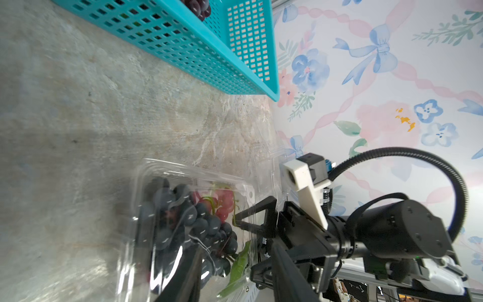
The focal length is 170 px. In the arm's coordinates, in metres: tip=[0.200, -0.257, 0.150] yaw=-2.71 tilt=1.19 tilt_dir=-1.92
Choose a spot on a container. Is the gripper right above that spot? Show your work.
Container: pixel (176, 192)
Going straight down, the gripper lands at: (112, 229)
Error right in the image ≈ 0.024 m
Error up in the image ≈ 0.032 m
Image right, in the arm's axes = (cos(yaw), sin(yaw)) = (cos(-2.71), sin(-2.71)) = (-0.908, -0.418)
Image up, in the arm's axes = (-sin(yaw), cos(yaw)) = (0.418, -0.908)
Move = error right · image right + error up · image up = 0.024 · (-0.908, -0.418) + 0.032 · (0.418, -0.908) = (-0.008, -0.039) m
Goal = tip + move = (0.200, -0.257) + (-0.008, -0.039) = (0.192, -0.296) m
Distance to move = √((-0.008)² + (-0.039)²) = 0.040 m
Lined up (within 0.02 m)? 0.040 ≥ 0.02, so no
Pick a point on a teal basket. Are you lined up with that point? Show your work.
Teal basket: pixel (222, 48)
Going straight down, the gripper lands at: (112, 229)
Error right in the image ≈ 0.018 m
Error up in the image ≈ 0.157 m
Image right, in the arm's axes = (cos(yaw), sin(yaw)) = (cos(-2.71), sin(-2.71)) = (-0.908, -0.418)
Image up, in the arm's axes = (-sin(yaw), cos(yaw)) = (0.418, -0.908)
Move = error right · image right + error up · image up = 0.018 · (-0.908, -0.418) + 0.157 · (0.418, -0.908) = (0.049, -0.150) m
Goal = tip + move = (0.200, -0.257) + (0.049, -0.150) = (0.249, -0.407) m
Distance to move = √(0.049² + (-0.150)²) = 0.158 m
Lined up (within 0.02 m)? 0.158 ≥ 0.02, so no
